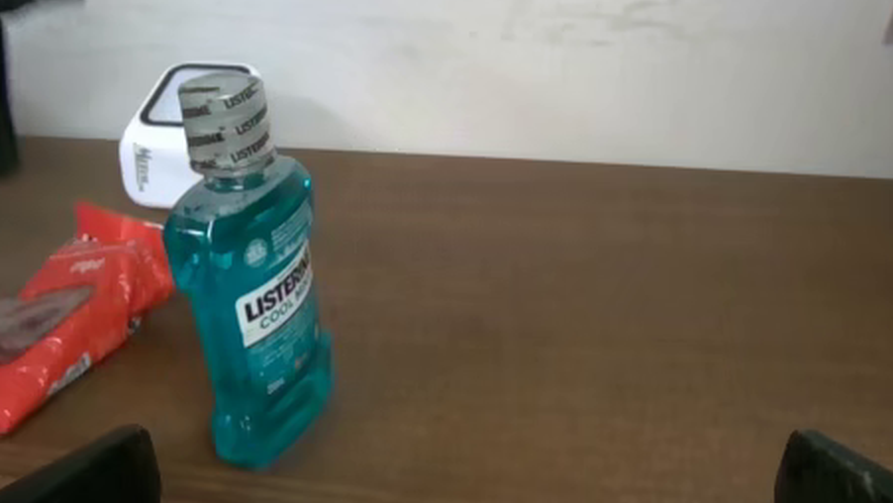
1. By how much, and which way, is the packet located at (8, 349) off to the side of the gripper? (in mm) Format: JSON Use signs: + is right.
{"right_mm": -231}
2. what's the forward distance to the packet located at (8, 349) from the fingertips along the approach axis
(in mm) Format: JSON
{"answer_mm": 193}
